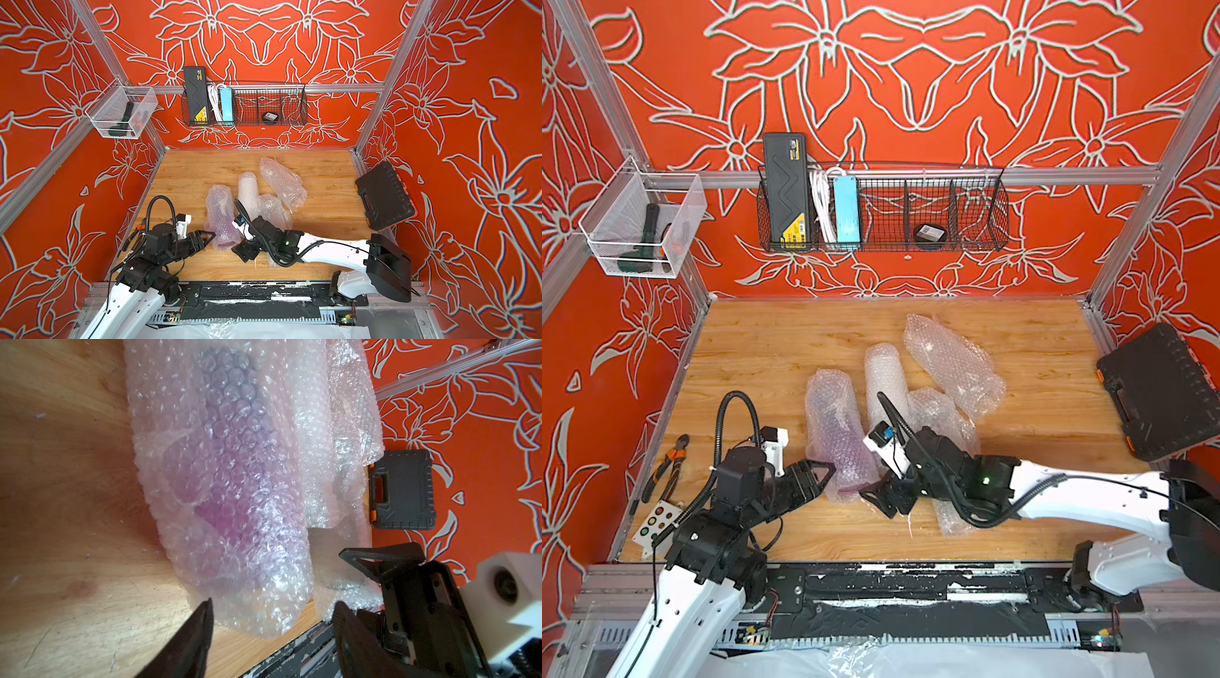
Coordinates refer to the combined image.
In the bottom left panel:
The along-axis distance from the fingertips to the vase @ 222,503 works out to 1.6 in.
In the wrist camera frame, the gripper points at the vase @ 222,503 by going up.
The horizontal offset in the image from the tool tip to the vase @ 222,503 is 1.2 in to the left.
